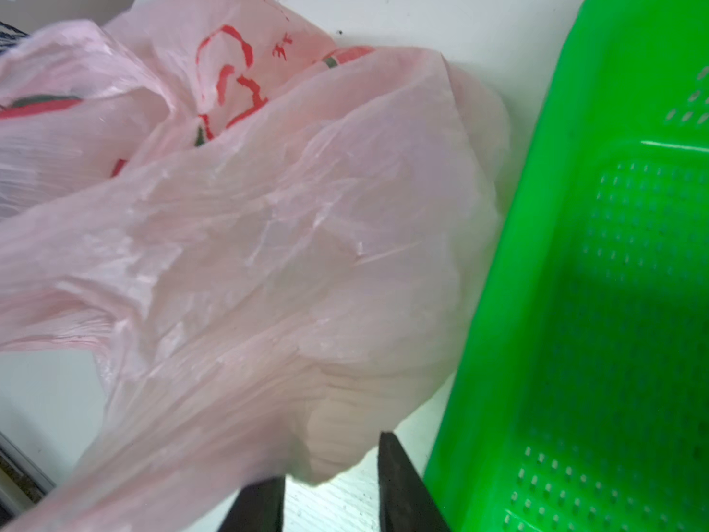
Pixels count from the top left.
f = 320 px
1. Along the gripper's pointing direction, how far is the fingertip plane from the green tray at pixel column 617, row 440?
About 5.3 centimetres
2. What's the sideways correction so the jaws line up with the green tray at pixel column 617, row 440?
15.1 centimetres right
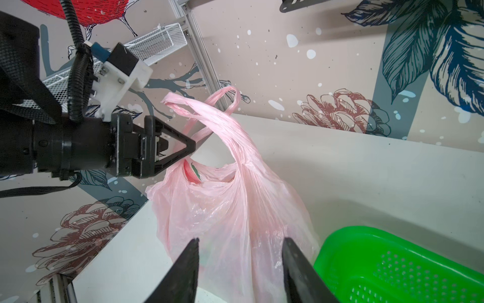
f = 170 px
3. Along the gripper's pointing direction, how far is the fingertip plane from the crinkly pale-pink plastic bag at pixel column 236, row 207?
About 8.7 centimetres
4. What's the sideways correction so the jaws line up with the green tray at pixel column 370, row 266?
19.8 centimetres right
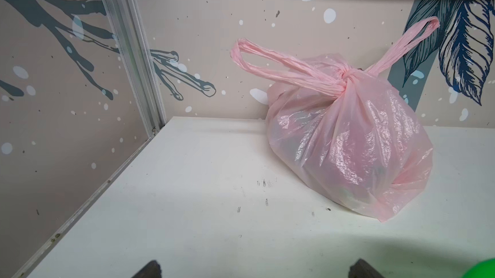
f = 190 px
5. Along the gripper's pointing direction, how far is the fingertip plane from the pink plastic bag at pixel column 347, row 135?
About 15.4 centimetres
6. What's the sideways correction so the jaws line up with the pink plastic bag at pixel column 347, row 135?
10.9 centimetres right
